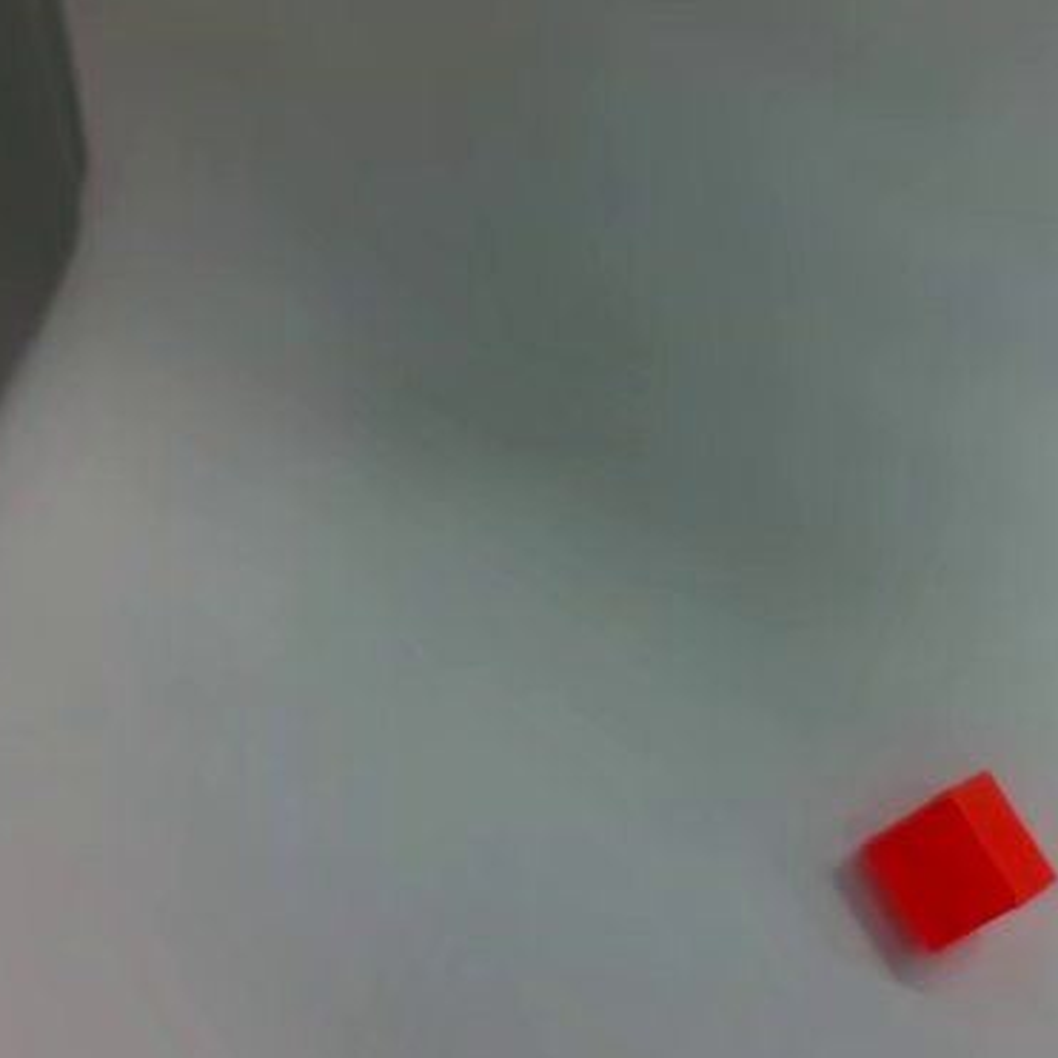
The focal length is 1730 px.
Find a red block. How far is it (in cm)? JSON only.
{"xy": [951, 868], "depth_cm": 20.0}
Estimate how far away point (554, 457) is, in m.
0.219
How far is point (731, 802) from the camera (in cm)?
21.0
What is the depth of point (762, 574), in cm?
21.9
